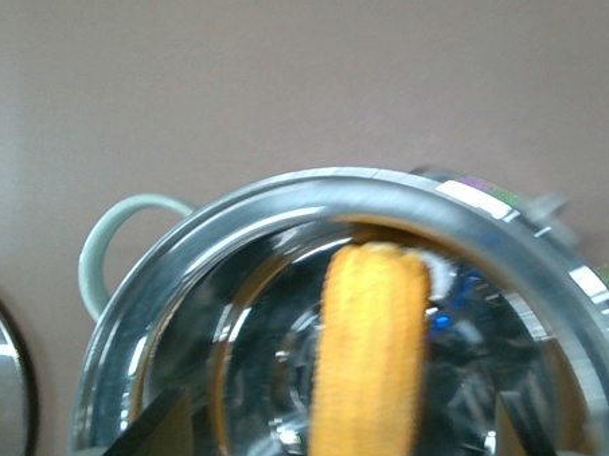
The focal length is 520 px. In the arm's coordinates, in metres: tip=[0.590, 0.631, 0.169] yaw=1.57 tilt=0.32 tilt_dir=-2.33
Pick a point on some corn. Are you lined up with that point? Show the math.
Corn: pixel (371, 350)
Going straight down, the gripper lands at: (400, 357)
Offset right in the picture ~ -0.013 m
Offset up in the picture ~ 0.003 m
Picture right, in the arm's axes = (cos(yaw), sin(yaw)) = (cos(1.57), sin(1.57)) = (0.001, 1.000)
Picture up, in the arm's axes = (-sin(yaw), cos(yaw)) = (-1.000, 0.001)
Move = offset right * picture right + offset up * picture up = -0.013 * (0.001, 1.000) + 0.003 * (-1.000, 0.001) = (-0.003, -0.013) m
Target = tip + move = (0.590, 0.631) + (-0.003, -0.013) = (0.587, 0.618) m
Length of the move = sqrt((-0.003)**2 + (-0.013)**2) = 0.013 m
Lined up (within 0.02 m)? 0.013 < 0.02, so yes
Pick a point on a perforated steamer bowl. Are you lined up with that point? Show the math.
Perforated steamer bowl: pixel (213, 316)
Going straight down, the gripper lands at: (400, 357)
Offset right in the picture ~ -0.088 m
Offset up in the picture ~ 0.020 m
Picture right, in the arm's axes = (cos(yaw), sin(yaw)) = (cos(1.57), sin(1.57)) = (0.001, 1.000)
Picture up, in the arm's axes = (-sin(yaw), cos(yaw)) = (-1.000, 0.001)
Move = offset right * picture right + offset up * picture up = -0.088 * (0.001, 1.000) + 0.020 * (-1.000, 0.001) = (-0.020, -0.088) m
Target = tip + move = (0.590, 0.631) + (-0.020, -0.088) = (0.570, 0.543) m
Length of the move = sqrt((-0.020)**2 + (-0.088)**2) = 0.090 m
Lined up (within 0.02 m)? 0.090 >= 0.02, so no
